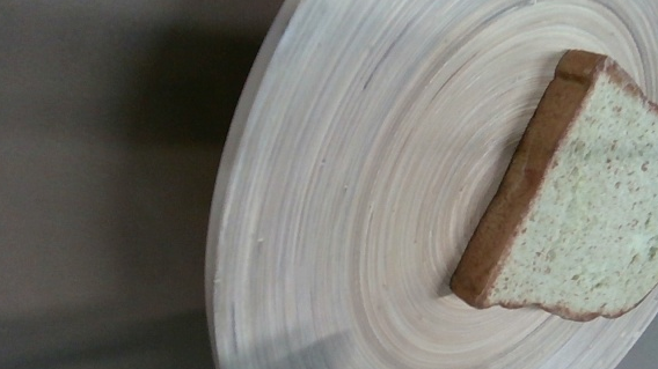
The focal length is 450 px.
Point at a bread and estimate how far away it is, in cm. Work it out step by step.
Location: (602, 199)
Edge pixels: (547, 309), (650, 102)
Apparent span = √((650 - 547)² + (309 - 102)²) = 231 px
Actual span ≈ 10.5 cm
Distance from the camera = focal length · actual span / apparent span = 450 · 10.5 / 231 = 20.5 cm
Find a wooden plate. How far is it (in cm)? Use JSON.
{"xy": [403, 68], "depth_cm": 13.5}
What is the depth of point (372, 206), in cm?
15.9
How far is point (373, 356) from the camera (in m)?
0.190
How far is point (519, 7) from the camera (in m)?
0.156
